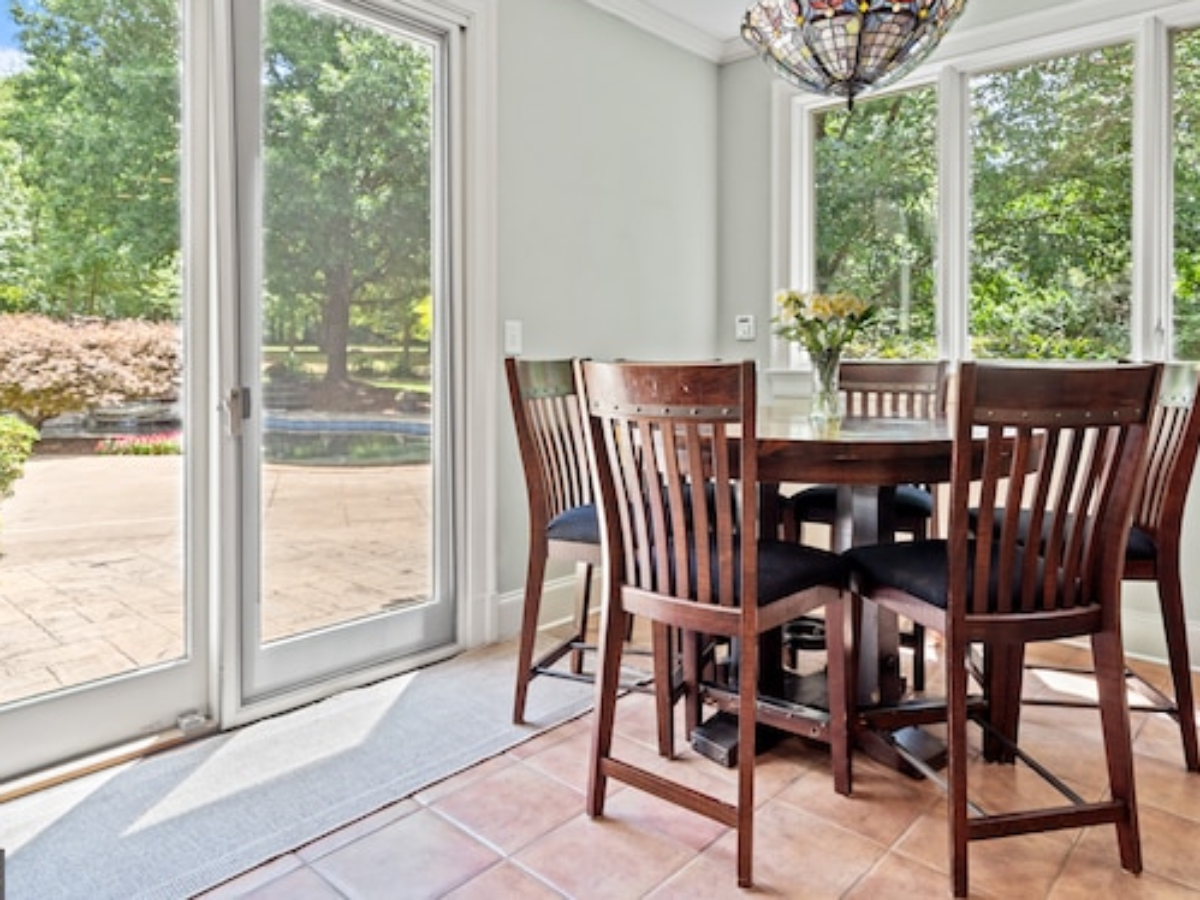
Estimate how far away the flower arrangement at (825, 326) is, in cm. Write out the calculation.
Opposite edges: (773, 320), (877, 323)
Physical size ~ 29.7 cm
Size in the image = sqrt((877 - 773)**2 + (323 - 320)**2) = 104 px
Focal length ~ 840 px
Depth = focal length * physical size / size in the image = 840 * 29.7 / 104 = 239.9 cm
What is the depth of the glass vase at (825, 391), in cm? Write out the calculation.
Opposite edges: (825, 350), (825, 434)
Physical size ~ 24.8 cm
Size in the image = 434 - 350 = 84 px
Depth = focal length * physical size / size in the image = 840 * 24.8 / 84 = 248.0 cm
